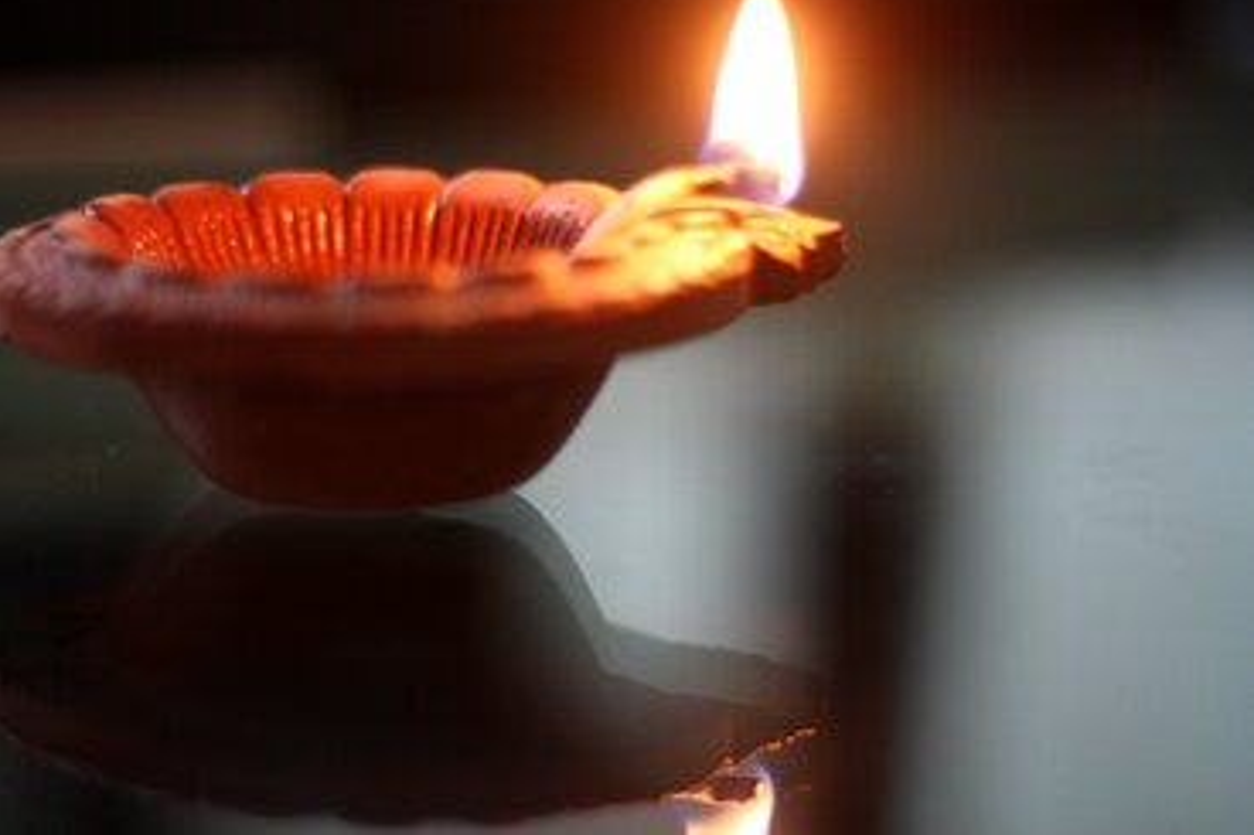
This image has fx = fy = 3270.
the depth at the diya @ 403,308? 0.267 m
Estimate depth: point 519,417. 0.288 m
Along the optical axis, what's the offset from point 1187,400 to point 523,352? -0.076 m
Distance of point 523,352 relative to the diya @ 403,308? 0.011 m
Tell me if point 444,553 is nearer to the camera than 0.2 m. No
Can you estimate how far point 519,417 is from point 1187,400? 0.091 m
